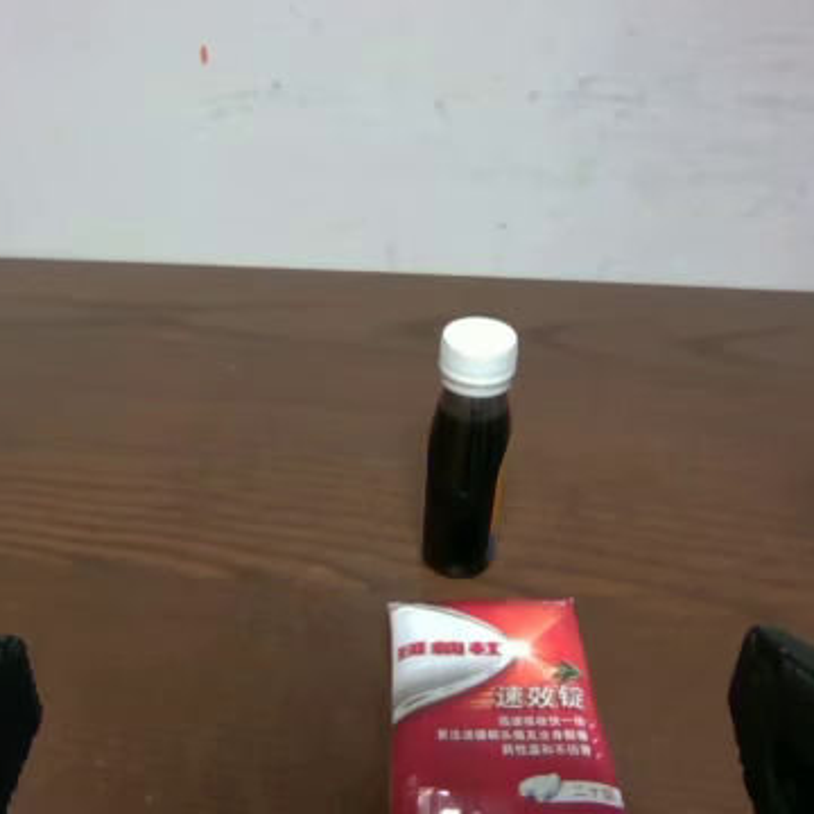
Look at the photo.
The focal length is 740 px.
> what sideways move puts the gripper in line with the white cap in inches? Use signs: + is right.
1.7
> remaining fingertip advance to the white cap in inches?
7.6
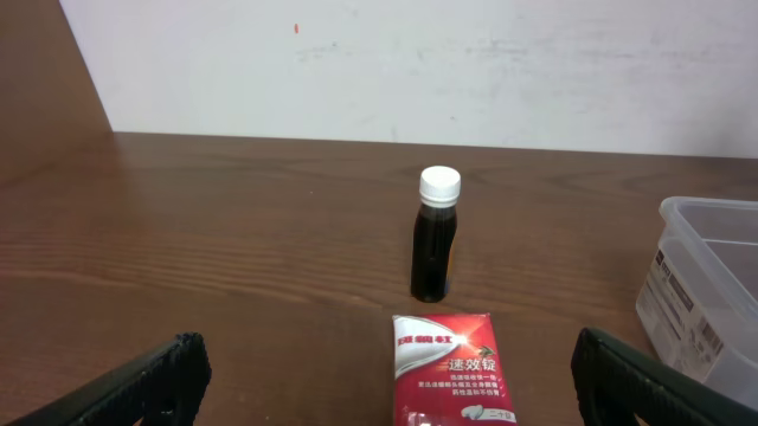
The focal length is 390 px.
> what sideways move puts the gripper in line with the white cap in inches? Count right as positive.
1.7
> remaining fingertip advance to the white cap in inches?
7.6
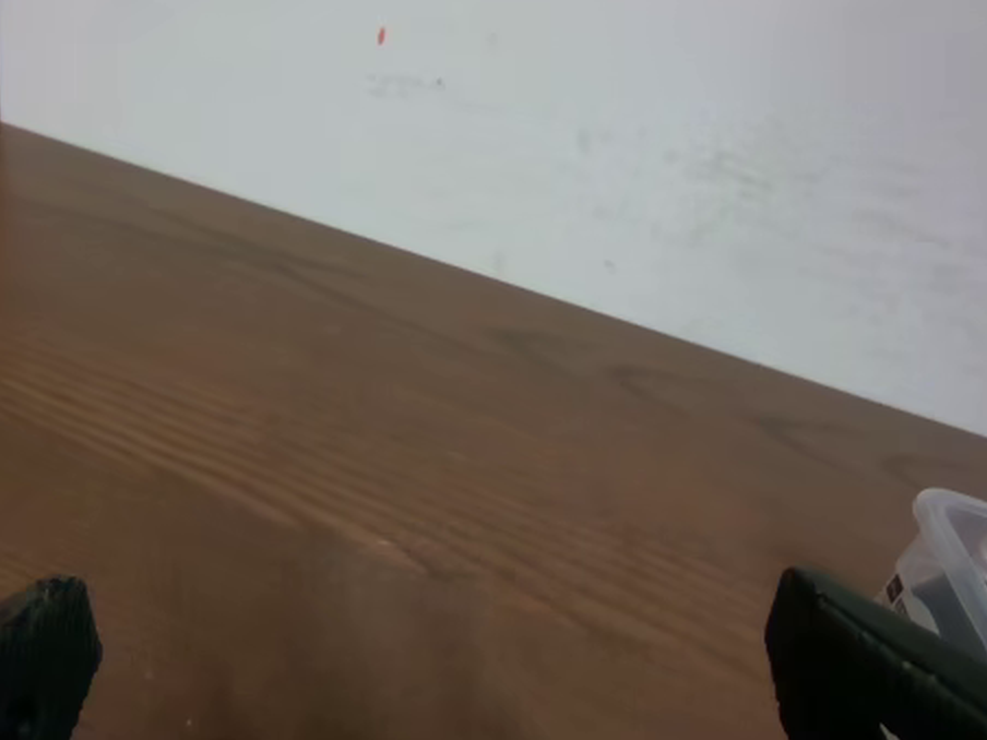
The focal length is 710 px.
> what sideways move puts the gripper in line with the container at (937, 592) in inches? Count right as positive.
7.8
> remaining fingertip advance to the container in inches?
5.1
